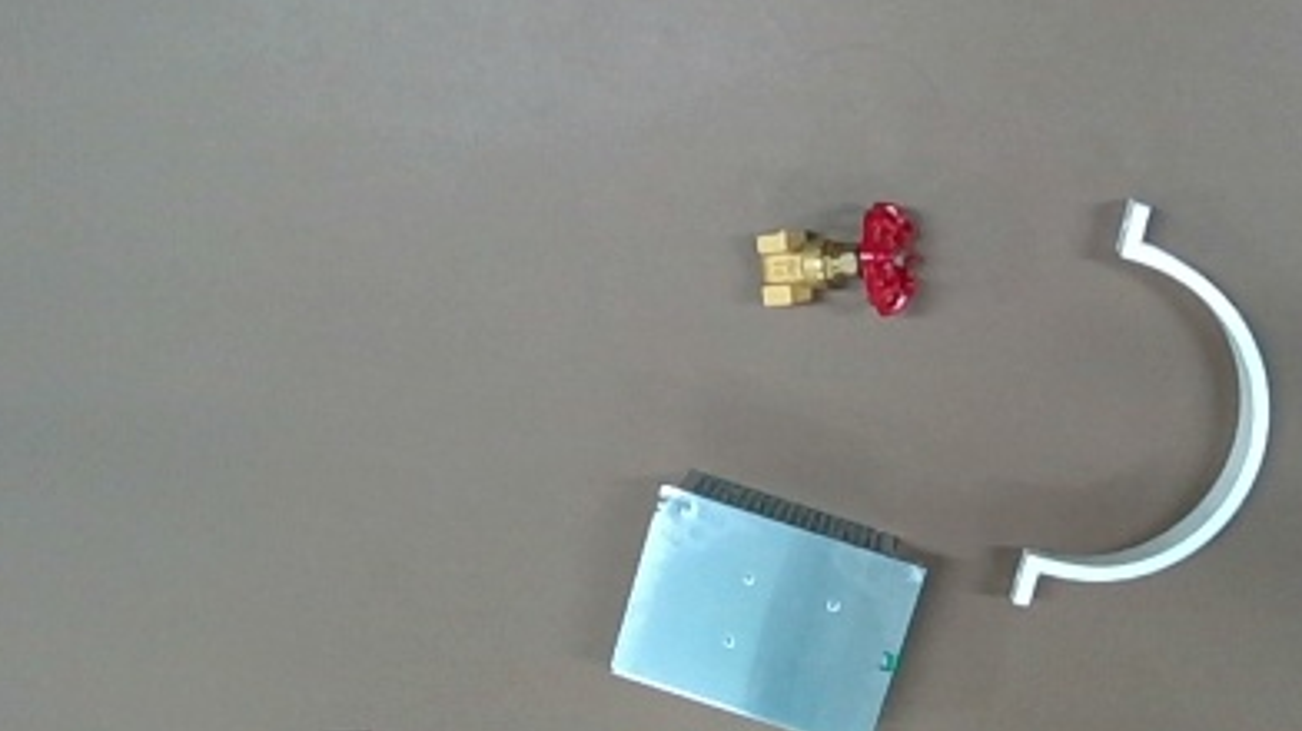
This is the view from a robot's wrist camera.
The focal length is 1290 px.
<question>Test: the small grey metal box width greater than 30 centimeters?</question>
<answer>No.</answer>
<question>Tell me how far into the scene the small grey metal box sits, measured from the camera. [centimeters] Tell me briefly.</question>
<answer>Close to 60.9 centimeters.</answer>
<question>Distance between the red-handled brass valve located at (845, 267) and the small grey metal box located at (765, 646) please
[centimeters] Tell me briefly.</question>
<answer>About 18.3 centimeters.</answer>
